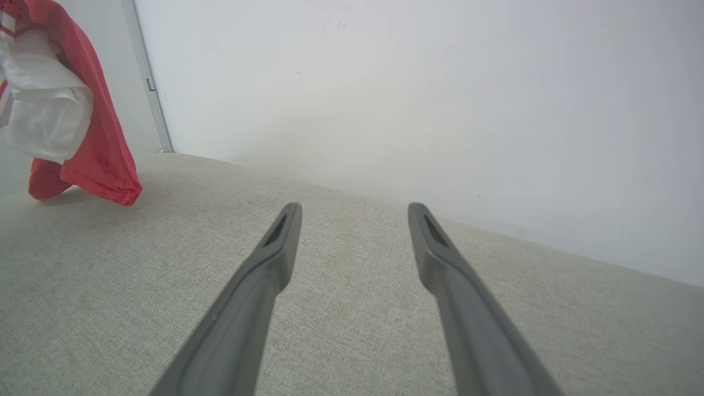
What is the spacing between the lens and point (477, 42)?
430 millimetres

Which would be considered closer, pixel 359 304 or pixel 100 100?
pixel 359 304

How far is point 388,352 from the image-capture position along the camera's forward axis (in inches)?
7.47

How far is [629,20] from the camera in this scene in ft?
1.121

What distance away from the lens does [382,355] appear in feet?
0.615

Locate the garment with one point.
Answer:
(93, 149)

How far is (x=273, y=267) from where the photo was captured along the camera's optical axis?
0.081m

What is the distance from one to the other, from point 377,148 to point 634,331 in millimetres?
465

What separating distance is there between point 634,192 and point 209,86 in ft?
3.110

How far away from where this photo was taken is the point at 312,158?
665 mm

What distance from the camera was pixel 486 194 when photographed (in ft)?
1.695

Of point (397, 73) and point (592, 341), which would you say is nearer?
point (592, 341)

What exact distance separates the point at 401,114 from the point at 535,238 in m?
0.353

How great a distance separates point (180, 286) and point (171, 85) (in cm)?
79.7

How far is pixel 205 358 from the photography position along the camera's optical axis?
2.16 inches

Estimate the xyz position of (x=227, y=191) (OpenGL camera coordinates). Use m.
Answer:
(-0.186, 0.006, -0.403)

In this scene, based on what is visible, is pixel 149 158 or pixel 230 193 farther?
pixel 149 158

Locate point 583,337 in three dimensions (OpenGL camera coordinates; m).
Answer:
(0.187, -0.115, -0.206)
